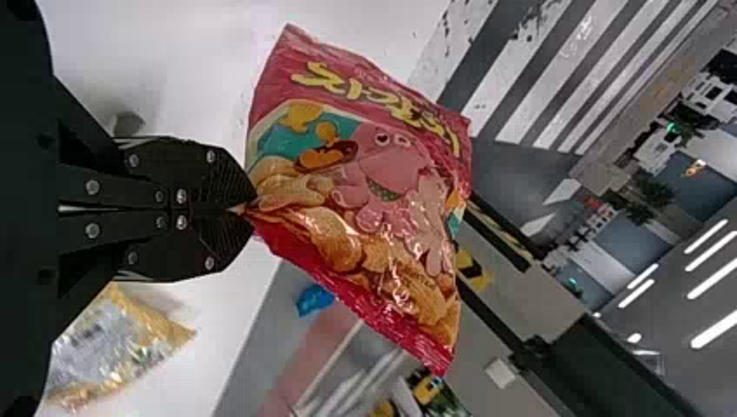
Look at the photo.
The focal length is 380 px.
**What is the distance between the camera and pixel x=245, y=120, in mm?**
About 381 mm from the camera.

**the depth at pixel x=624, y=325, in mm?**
It's 8501 mm away.

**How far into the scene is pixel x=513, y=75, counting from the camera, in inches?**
Around 94.7 in.

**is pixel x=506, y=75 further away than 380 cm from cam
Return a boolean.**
False

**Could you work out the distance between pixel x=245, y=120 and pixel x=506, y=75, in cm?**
It's about 229.2 cm.

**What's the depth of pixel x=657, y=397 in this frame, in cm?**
The camera is 111.7 cm from pixel x=657, y=397.

